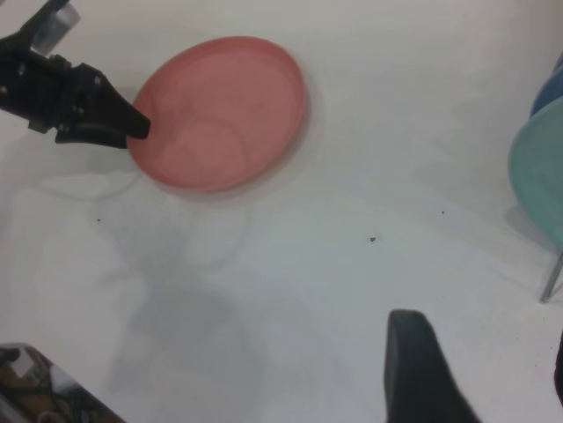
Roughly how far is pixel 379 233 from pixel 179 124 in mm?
272

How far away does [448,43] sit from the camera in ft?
1.859

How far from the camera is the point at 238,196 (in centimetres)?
54.8

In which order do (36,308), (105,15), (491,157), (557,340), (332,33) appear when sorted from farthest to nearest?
1. (105,15)
2. (332,33)
3. (36,308)
4. (491,157)
5. (557,340)

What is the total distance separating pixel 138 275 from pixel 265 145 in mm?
186

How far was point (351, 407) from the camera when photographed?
42.0cm

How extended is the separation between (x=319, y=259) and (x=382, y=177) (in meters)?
0.101

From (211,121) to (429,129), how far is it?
0.779 feet

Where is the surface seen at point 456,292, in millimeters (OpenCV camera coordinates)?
(147, 62, 441)

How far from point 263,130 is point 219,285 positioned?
0.578ft

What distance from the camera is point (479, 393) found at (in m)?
0.401

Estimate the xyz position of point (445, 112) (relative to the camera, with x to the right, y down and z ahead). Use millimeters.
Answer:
(165, -101, 527)

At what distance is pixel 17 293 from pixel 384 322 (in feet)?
1.256

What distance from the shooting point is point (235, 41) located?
642 mm

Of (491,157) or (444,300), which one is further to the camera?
(491,157)

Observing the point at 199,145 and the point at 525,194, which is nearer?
the point at 525,194

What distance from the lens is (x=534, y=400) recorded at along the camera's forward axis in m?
0.388

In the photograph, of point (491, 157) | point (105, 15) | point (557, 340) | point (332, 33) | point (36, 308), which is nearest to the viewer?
point (557, 340)

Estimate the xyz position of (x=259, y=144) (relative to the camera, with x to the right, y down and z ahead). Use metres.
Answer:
(-0.018, -0.076, 0.568)

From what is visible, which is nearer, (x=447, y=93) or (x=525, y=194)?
(x=525, y=194)

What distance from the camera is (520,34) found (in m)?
0.546

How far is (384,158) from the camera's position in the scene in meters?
0.522

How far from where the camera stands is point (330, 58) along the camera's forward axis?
60.4 centimetres
